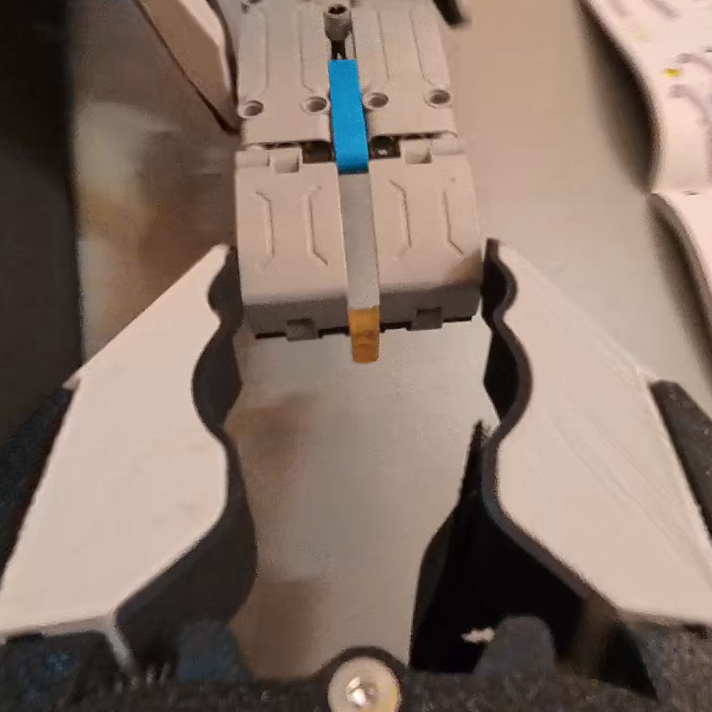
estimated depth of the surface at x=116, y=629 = 65 millimeters.
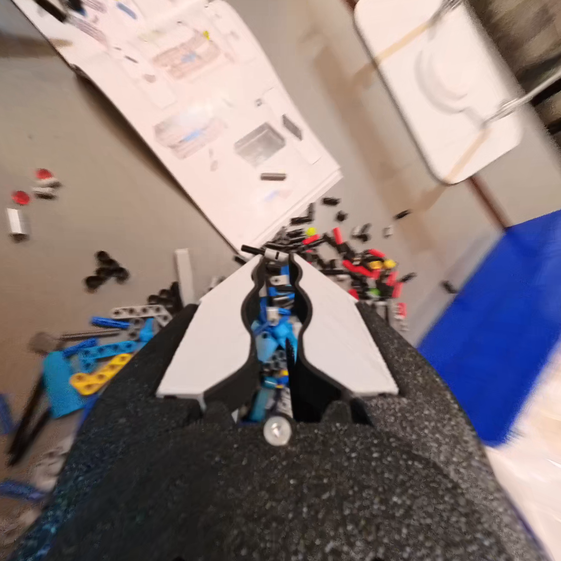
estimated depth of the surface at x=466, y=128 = 280 millimeters.
